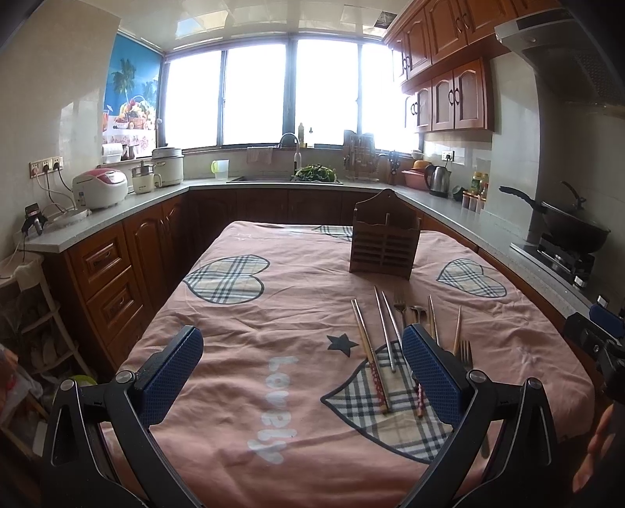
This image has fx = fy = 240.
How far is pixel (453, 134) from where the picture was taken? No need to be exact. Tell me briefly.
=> I'd say 1.3m.
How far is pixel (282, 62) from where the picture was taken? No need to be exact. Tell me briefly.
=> I'd say 1.8m.
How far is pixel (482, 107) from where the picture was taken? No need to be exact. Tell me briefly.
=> I'd say 0.8m.
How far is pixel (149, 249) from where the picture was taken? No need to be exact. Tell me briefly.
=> I'd say 1.1m.
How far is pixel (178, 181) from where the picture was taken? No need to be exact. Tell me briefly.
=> I'd say 1.6m.
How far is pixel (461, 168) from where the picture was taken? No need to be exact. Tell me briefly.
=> I'd say 1.4m.
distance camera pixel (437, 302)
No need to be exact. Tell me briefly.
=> Approximately 0.4m.
